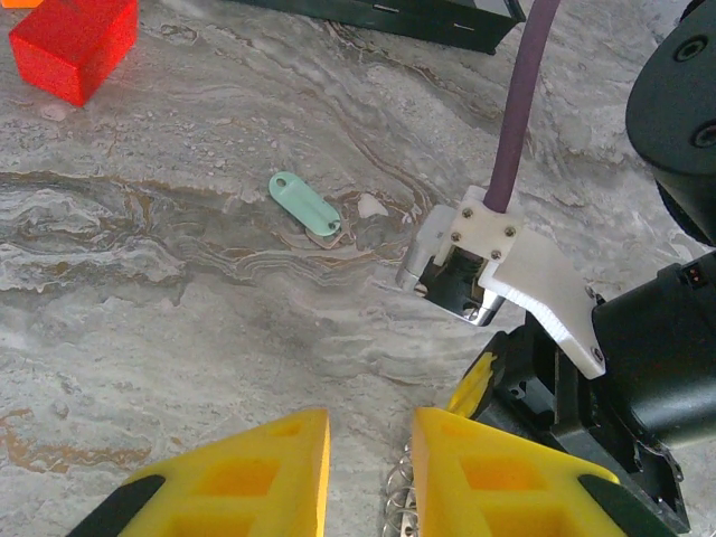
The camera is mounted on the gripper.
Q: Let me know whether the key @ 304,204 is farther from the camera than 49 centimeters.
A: No
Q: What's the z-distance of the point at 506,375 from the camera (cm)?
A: Approximately 17 centimeters
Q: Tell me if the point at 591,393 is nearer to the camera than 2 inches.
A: No
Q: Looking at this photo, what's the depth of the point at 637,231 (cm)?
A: Approximately 42 centimeters
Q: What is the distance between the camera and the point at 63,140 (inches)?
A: Approximately 9 inches
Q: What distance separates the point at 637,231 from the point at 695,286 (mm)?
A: Approximately 325 millimeters
